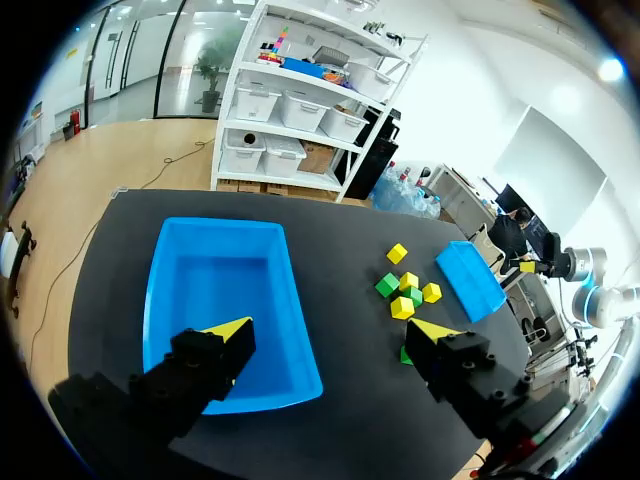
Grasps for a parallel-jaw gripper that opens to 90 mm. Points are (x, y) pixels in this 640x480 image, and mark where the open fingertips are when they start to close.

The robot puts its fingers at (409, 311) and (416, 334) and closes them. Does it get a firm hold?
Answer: No

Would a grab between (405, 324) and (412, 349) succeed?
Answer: No

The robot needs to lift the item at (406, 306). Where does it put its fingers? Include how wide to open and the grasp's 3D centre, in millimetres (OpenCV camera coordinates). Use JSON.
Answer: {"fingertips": [[395, 294], [400, 327]], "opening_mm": 71, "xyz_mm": [124, 120, 357]}

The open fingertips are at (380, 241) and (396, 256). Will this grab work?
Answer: No

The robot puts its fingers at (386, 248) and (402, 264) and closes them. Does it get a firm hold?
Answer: Yes

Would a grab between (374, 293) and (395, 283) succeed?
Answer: Yes

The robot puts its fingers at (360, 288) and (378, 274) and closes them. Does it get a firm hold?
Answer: No

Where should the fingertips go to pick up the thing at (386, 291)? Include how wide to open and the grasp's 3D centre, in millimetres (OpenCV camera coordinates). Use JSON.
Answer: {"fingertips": [[375, 277], [394, 296]], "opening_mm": 51, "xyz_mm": [105, 81, 385]}

